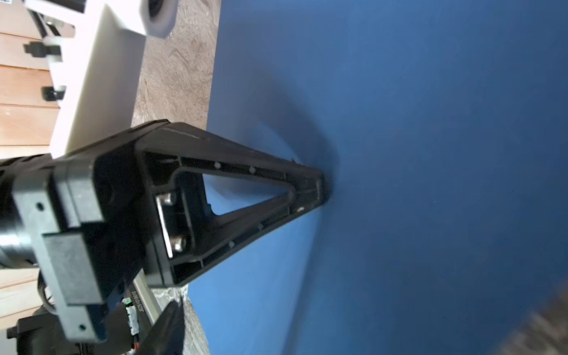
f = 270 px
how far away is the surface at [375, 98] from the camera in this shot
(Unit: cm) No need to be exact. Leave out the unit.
10
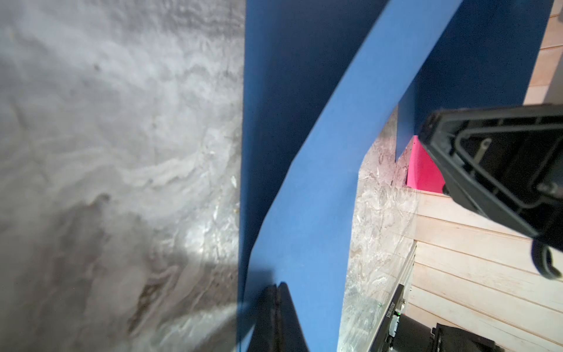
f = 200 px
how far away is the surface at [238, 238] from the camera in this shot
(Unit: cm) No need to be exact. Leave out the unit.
8
